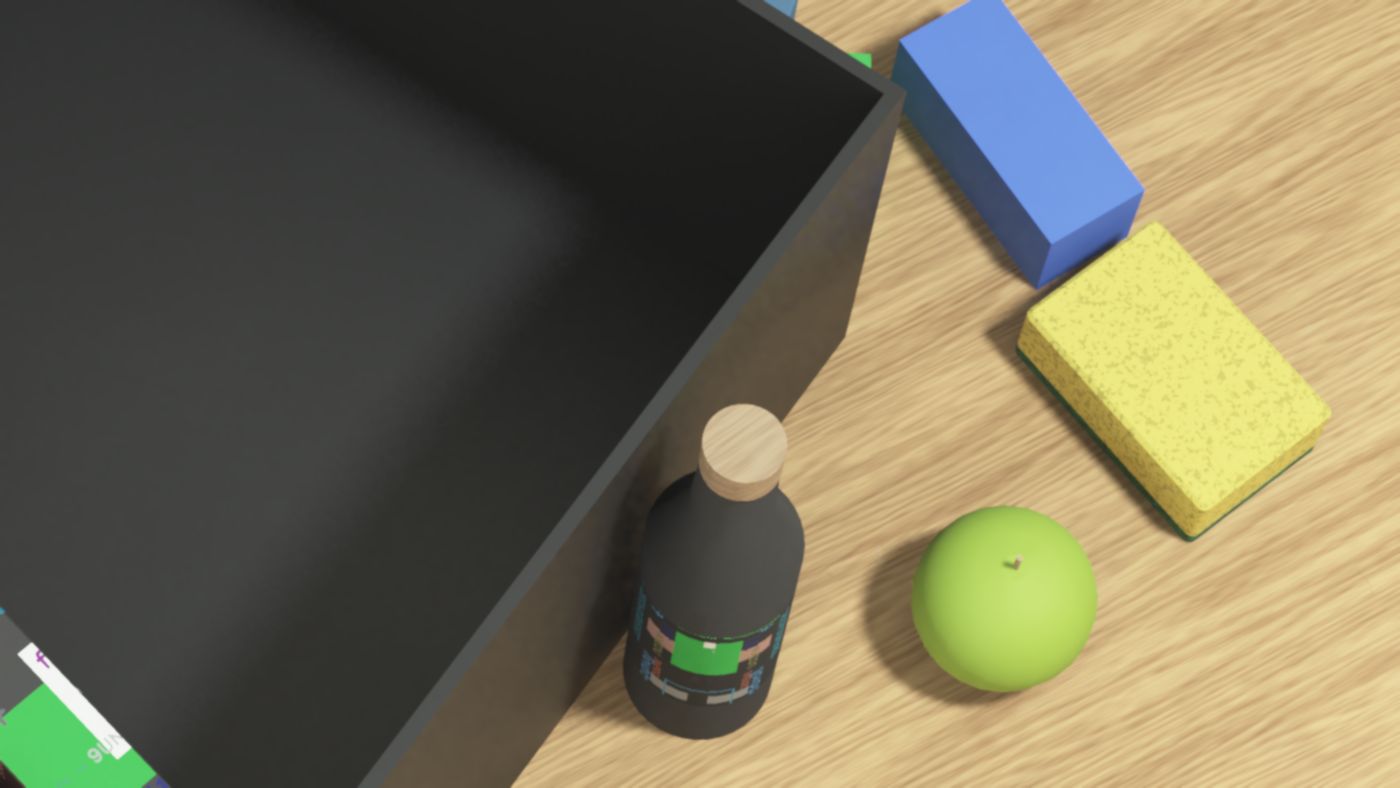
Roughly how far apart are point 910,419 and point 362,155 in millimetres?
254

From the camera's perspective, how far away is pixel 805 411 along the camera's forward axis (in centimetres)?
180.4

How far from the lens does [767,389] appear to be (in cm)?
172.5

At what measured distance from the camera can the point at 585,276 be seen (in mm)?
1818

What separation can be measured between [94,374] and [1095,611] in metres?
0.415

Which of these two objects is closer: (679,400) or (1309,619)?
(679,400)

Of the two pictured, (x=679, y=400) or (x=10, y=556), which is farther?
(x=10, y=556)

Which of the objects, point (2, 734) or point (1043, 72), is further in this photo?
point (1043, 72)

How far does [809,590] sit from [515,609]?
268 millimetres

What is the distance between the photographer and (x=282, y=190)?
5.985 feet

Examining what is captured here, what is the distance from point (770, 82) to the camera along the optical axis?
1664 mm

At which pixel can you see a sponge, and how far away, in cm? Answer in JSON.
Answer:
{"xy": [1171, 380], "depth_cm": 178.0}

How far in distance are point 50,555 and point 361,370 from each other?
147mm

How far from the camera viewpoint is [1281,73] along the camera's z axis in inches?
74.17

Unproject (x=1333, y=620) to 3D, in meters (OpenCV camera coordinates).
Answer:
(0.257, 0.092, 1.784)

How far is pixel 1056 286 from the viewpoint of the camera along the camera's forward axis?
183.5 centimetres

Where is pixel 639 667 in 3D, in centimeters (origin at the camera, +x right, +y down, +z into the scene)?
(-2.3, 10.6, 170.9)

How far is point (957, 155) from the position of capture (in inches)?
72.22

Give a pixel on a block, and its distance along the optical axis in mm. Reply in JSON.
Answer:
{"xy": [1015, 139], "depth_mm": 1811}
